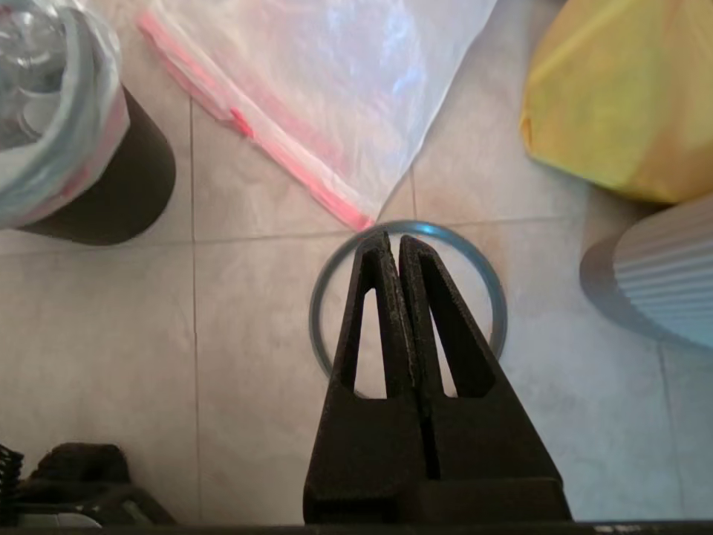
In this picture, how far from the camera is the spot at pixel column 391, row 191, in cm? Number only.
64
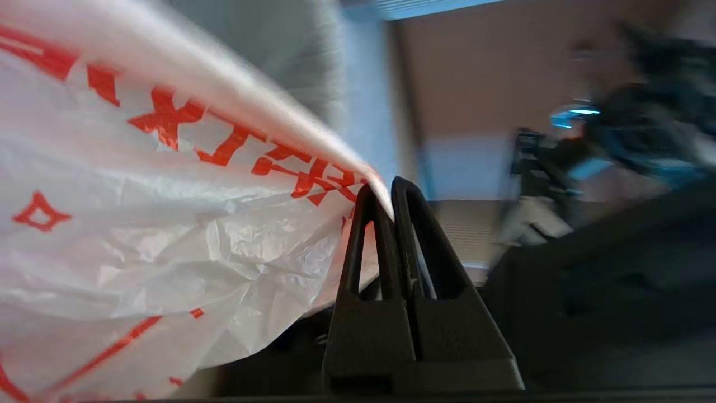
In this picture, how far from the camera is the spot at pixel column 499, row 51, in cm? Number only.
102
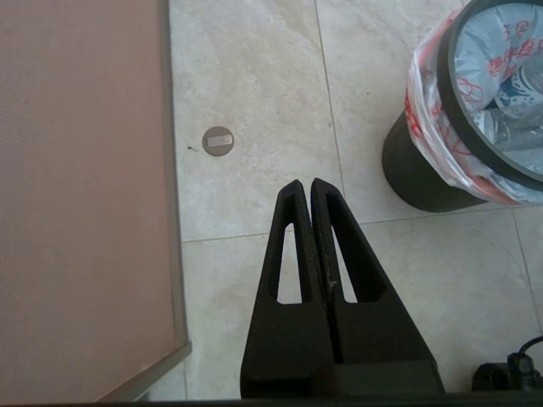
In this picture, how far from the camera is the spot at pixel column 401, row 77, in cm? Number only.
75
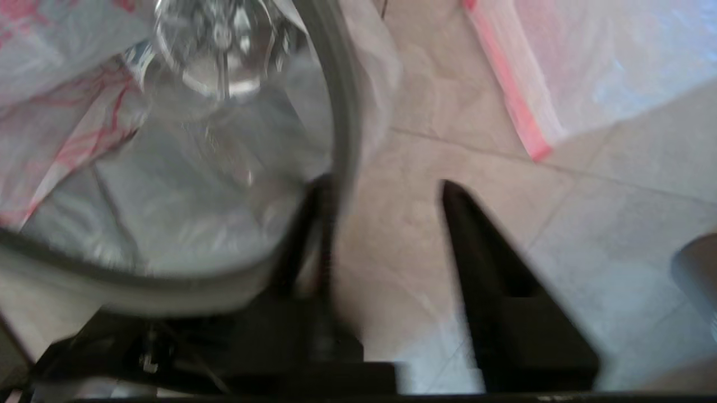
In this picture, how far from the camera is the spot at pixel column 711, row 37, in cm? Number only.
31
